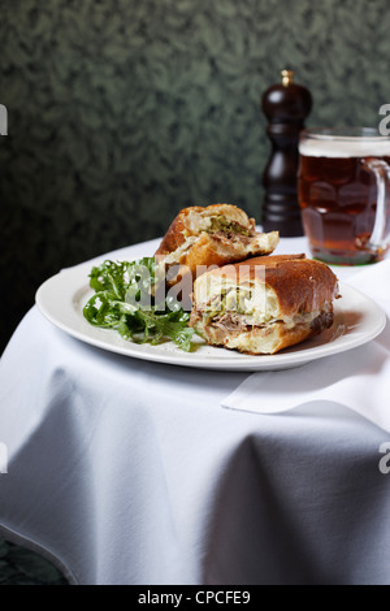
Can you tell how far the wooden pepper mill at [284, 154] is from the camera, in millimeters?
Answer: Maybe 1302 mm.
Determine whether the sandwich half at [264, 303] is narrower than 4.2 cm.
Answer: no
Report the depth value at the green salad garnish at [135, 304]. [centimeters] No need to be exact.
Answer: It's about 88 cm away.
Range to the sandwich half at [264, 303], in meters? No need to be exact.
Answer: 0.81 m.
